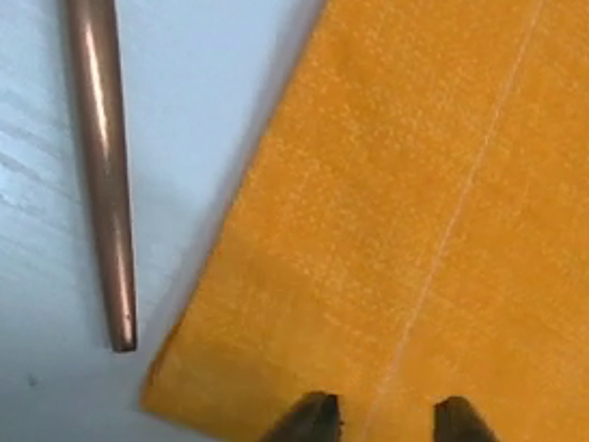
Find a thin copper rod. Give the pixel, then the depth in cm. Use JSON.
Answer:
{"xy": [93, 50], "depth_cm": 15.9}

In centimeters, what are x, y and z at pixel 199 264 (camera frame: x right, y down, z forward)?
(-1.8, 0.9, 17.0)

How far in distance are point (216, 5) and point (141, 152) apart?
3.3 centimetres

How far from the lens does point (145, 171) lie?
167mm

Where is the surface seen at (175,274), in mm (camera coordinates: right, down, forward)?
(-22, 11, 168)

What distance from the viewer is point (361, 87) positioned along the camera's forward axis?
0.185 metres

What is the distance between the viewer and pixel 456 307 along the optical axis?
192mm

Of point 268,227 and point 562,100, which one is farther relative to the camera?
point 562,100

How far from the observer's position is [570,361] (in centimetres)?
20.5

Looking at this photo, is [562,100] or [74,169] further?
[562,100]

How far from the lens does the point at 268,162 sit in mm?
175

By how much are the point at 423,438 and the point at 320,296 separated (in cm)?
4.2

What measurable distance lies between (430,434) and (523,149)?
72 millimetres

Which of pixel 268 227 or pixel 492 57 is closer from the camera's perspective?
pixel 268 227

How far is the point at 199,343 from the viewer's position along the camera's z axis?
168mm

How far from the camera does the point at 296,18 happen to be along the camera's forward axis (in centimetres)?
18.1

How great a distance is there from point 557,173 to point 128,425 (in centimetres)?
11.7

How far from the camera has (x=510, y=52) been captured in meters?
0.201
